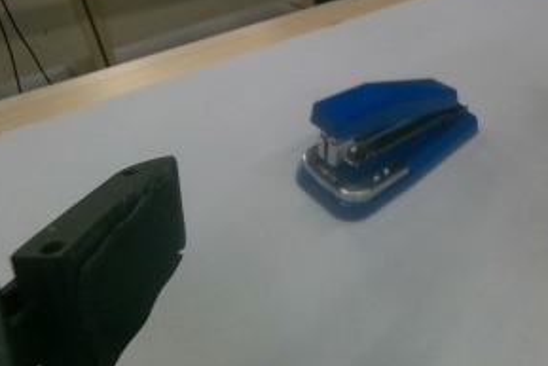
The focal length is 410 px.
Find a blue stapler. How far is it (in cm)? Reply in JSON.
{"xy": [393, 124], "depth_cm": 25.1}
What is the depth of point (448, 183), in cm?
25.4
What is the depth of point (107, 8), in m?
1.279
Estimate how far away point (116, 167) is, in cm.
26.4
